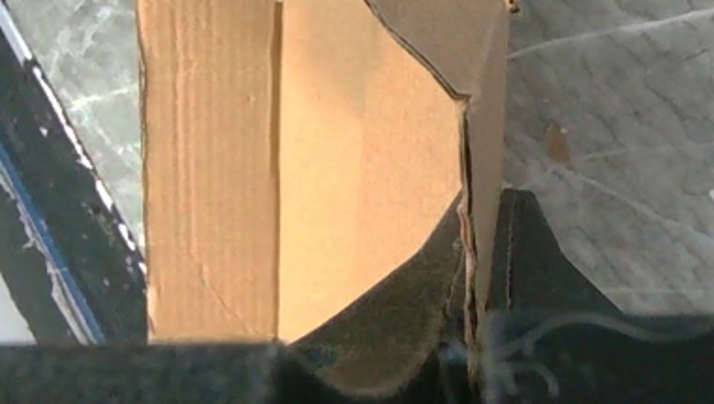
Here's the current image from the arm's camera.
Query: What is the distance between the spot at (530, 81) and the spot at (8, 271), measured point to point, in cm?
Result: 34.5
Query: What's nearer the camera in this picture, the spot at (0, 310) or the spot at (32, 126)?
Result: spot at (32, 126)
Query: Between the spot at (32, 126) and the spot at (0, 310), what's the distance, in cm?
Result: 12.3
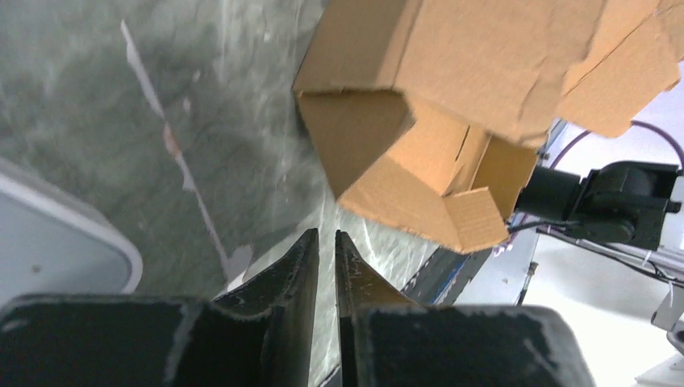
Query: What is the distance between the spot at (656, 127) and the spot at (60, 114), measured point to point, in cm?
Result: 74.0
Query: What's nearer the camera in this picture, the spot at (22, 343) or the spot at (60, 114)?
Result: spot at (22, 343)
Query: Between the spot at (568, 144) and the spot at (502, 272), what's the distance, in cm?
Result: 26.1
